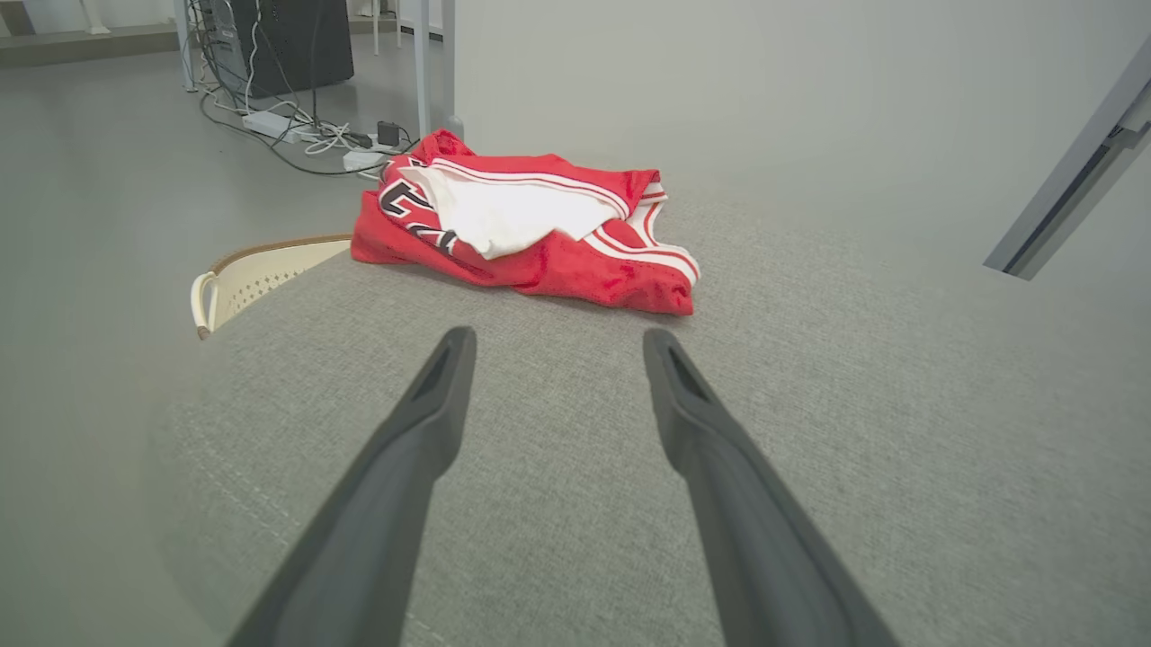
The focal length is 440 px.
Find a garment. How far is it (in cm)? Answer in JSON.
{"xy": [533, 226], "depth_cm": 27.0}
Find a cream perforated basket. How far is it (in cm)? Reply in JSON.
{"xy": [254, 270], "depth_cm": 63.9}
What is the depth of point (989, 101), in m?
0.554
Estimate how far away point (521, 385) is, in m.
0.210
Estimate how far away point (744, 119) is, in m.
0.702
